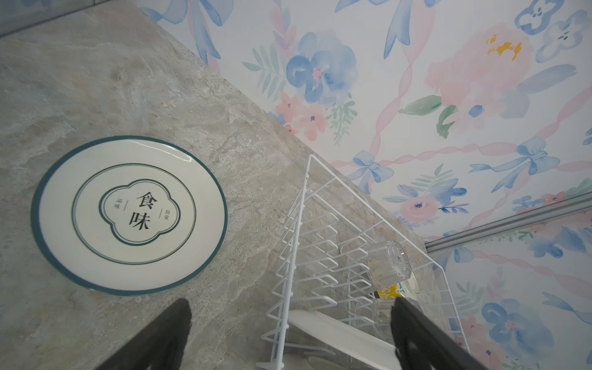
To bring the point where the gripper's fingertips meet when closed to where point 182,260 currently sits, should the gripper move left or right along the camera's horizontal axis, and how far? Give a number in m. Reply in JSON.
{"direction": "left", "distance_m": 0.127}

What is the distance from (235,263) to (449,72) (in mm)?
545

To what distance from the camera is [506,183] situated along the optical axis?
620mm

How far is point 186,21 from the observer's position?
1.347 feet

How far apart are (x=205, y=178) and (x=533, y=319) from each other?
945 millimetres

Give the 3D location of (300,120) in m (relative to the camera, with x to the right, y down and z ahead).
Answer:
(0.023, -0.170, 0.538)

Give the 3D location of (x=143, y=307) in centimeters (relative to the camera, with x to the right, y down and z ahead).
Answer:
(-15.2, 11.3, 21.2)

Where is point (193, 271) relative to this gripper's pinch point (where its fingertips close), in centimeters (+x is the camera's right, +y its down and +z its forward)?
(-11.2, 3.7, 14.4)

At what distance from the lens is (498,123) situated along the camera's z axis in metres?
0.497

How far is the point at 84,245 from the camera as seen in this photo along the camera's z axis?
0.202 meters

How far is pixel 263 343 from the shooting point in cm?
27.2

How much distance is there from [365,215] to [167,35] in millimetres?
616

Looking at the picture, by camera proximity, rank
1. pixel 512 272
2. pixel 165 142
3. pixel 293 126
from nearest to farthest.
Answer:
pixel 165 142 → pixel 293 126 → pixel 512 272

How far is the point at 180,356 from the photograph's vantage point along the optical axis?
84 millimetres

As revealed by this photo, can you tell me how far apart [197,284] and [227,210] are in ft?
0.313

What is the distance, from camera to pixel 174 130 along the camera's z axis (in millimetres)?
324

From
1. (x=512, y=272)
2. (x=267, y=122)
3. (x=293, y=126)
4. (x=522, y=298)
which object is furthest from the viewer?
(x=512, y=272)

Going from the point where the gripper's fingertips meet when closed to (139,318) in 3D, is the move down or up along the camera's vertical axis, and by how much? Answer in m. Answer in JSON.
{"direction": "down", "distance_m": 0.069}

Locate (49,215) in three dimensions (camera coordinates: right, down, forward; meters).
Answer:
(-0.227, 0.022, 0.194)

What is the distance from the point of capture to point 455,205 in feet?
2.332

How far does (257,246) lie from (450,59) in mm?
507

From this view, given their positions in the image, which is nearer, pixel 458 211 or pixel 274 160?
pixel 274 160

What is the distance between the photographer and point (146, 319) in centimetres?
21.0

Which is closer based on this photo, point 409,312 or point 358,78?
point 409,312

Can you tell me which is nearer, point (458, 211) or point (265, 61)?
point (265, 61)

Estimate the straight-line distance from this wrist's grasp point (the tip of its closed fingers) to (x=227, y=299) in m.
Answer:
0.208

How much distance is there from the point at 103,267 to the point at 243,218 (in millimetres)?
174
